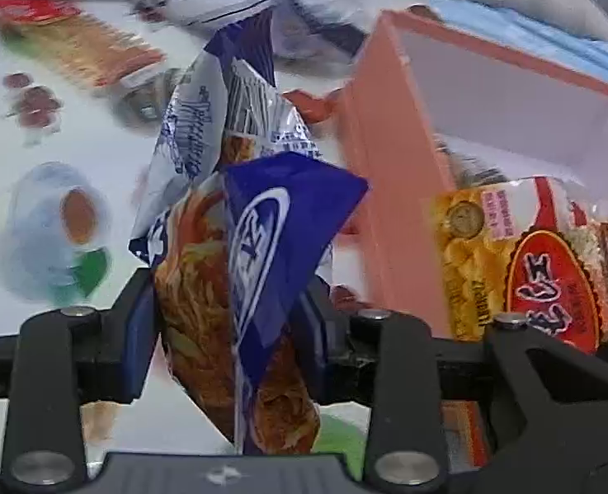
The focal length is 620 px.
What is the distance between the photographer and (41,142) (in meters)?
0.436

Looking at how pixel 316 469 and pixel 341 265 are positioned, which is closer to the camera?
pixel 316 469

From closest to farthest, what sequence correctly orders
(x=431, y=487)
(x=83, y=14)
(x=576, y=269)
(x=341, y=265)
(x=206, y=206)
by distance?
(x=431, y=487), (x=206, y=206), (x=576, y=269), (x=341, y=265), (x=83, y=14)

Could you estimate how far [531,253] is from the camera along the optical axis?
196 millimetres

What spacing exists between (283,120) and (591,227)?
126mm

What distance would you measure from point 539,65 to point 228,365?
21.85 inches

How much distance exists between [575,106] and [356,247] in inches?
12.76

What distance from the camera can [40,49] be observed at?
0.503 metres

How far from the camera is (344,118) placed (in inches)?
22.21

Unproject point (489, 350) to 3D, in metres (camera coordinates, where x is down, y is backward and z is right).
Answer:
(0.018, -0.099, 0.031)

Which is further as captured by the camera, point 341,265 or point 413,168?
point 341,265

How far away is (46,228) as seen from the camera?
0.388 m

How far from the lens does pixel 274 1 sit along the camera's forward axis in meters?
0.569

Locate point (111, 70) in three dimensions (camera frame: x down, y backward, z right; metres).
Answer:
(-0.151, -0.500, -0.166)

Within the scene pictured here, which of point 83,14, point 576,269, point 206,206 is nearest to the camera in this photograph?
point 206,206

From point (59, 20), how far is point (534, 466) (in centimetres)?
58.9

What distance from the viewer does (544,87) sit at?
596 mm

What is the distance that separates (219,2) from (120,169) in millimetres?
232

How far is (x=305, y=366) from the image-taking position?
115 mm

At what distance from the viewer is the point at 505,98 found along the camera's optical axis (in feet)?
1.977

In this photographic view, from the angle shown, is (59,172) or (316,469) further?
(59,172)

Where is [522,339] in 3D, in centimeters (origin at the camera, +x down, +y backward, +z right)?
(1.6, -9.8, 3.7)

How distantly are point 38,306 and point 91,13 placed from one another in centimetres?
35.8
